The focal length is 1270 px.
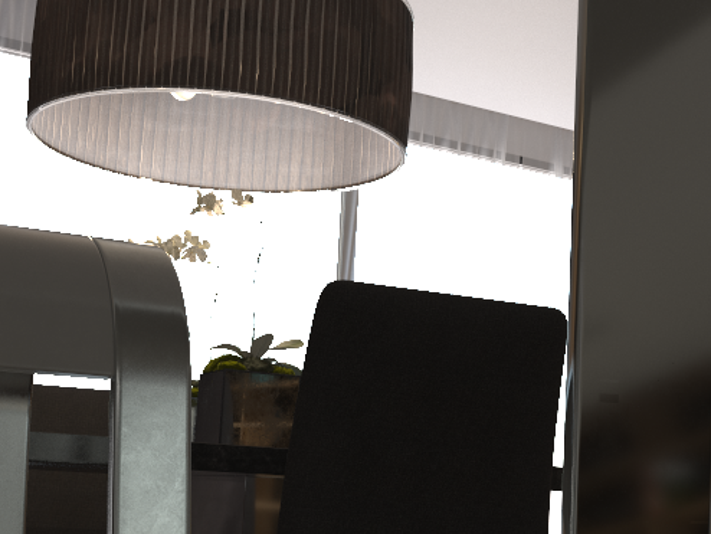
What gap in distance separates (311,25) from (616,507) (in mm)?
2044

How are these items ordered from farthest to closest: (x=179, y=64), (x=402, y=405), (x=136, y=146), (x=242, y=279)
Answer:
(x=242, y=279)
(x=136, y=146)
(x=179, y=64)
(x=402, y=405)

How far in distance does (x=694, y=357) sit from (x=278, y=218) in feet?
17.7

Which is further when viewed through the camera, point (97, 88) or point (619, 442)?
point (97, 88)

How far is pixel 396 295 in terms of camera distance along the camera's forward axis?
5.28 feet

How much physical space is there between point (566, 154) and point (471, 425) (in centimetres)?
525

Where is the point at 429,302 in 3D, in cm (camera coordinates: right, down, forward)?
(10, 5, 163)

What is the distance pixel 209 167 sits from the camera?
9.59 ft

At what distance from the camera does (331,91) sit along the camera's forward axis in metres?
2.43

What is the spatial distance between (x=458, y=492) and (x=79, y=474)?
2135mm

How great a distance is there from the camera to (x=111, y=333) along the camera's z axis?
0.48 metres

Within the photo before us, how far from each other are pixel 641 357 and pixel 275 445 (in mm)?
1878

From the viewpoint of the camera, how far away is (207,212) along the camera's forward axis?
93.0 inches

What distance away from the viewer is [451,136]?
6.34m

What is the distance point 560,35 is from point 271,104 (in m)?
2.74

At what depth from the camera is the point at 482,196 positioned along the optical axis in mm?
6423

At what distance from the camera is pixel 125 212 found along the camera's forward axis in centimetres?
547

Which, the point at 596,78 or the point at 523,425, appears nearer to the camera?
the point at 596,78

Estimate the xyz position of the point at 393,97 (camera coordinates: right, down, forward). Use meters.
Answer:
(0.08, -0.34, 2.58)

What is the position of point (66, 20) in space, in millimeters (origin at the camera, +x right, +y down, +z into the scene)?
(-551, -470, 2483)

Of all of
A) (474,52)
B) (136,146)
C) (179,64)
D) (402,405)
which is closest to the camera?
(402,405)

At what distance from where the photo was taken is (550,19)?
15.7ft

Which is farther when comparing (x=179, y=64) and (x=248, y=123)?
(x=248, y=123)
